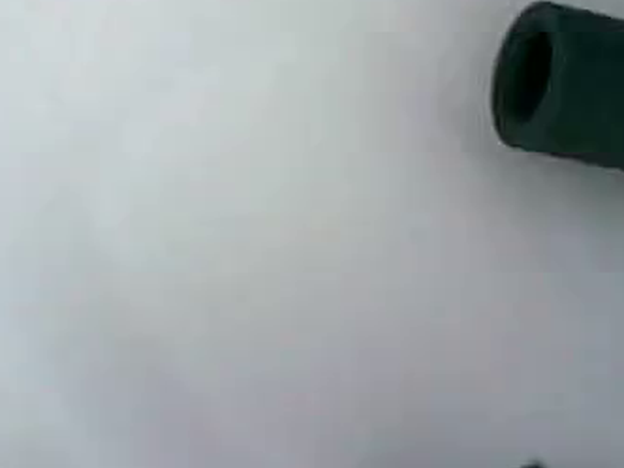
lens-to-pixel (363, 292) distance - 4.4 in
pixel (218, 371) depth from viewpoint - 4.1 in
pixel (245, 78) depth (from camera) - 4.3 in
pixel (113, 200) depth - 4.0 in
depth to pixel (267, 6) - 4.4 in
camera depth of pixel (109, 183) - 4.0 in
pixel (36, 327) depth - 3.8 in
